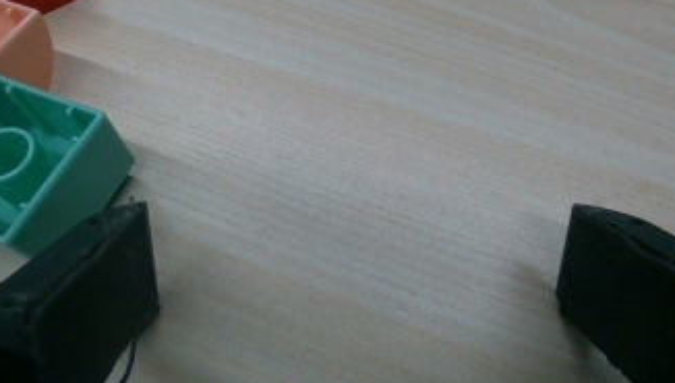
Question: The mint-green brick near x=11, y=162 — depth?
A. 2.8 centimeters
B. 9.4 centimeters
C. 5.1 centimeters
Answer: B. 9.4 centimeters

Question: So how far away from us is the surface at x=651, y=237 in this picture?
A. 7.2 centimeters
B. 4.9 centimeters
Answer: A. 7.2 centimeters

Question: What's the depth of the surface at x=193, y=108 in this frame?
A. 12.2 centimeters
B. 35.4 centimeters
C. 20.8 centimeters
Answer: A. 12.2 centimeters

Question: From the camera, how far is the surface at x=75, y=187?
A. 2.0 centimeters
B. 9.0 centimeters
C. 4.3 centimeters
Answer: B. 9.0 centimeters

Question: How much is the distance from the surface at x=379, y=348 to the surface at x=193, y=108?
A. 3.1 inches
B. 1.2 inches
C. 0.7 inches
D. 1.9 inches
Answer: A. 3.1 inches

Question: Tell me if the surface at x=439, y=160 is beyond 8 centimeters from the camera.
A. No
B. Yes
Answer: B. Yes

